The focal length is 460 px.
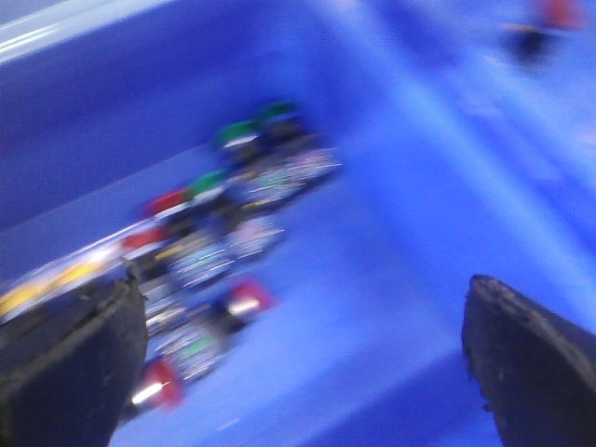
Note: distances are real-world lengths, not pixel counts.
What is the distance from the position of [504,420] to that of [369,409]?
26.7 centimetres

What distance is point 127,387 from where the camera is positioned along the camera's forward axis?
0.093 m

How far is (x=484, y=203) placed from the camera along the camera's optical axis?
24.0 cm

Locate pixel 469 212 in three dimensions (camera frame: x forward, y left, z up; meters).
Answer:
(0.257, -0.096, -0.006)

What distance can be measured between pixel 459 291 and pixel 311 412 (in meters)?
0.136

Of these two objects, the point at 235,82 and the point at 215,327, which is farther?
the point at 235,82

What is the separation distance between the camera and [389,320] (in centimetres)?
35.7

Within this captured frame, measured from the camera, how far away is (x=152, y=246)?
1.122 ft

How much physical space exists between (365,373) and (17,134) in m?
0.290

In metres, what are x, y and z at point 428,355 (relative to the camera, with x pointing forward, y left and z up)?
(0.347, -0.098, -0.115)

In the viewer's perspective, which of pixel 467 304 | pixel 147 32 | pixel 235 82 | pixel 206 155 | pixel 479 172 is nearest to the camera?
pixel 467 304

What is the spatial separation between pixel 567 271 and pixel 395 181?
0.130 m

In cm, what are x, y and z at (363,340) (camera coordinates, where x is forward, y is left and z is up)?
(35.0, -5.0, -10.5)

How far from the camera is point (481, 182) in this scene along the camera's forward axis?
233 millimetres

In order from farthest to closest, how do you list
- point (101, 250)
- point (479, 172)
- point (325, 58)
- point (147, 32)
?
1. point (101, 250)
2. point (325, 58)
3. point (147, 32)
4. point (479, 172)

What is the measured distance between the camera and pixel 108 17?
0.263m

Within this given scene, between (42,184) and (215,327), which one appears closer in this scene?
(215,327)

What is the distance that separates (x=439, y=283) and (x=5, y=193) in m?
0.325

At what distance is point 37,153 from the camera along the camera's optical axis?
1.041 ft

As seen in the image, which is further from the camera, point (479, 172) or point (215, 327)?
point (215, 327)

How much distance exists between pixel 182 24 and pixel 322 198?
179mm

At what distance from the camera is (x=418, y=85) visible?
0.811ft

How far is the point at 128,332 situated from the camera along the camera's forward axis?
91mm
